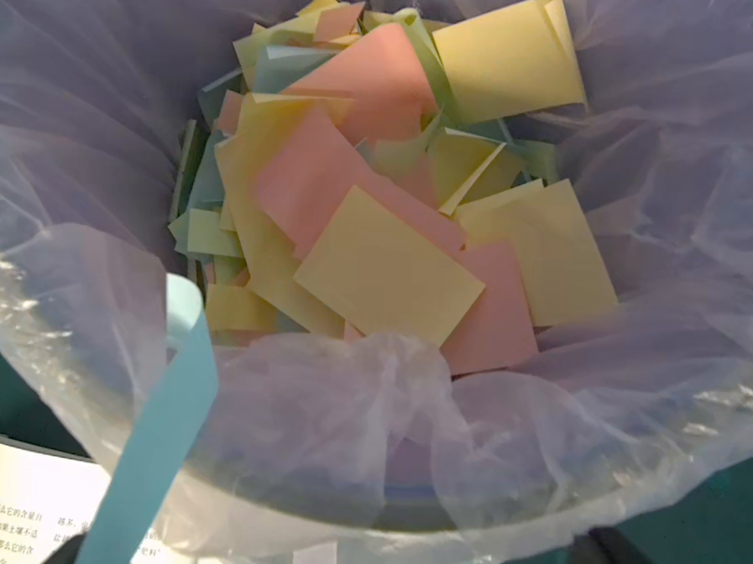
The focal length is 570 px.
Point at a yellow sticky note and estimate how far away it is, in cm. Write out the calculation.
Position in the image: (378, 273)
Opposite edges: (323, 231), (452, 329)
Size in the image = √((452 − 323)² + (329 − 231)²) = 162 px
True size ≈ 7.1 cm
Distance from the camera = focal length × true size ÷ size in the image = 570 × 7.1 ÷ 162 = 25.0 cm
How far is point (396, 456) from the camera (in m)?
0.124
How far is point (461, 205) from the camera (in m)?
0.267
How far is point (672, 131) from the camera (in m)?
0.194
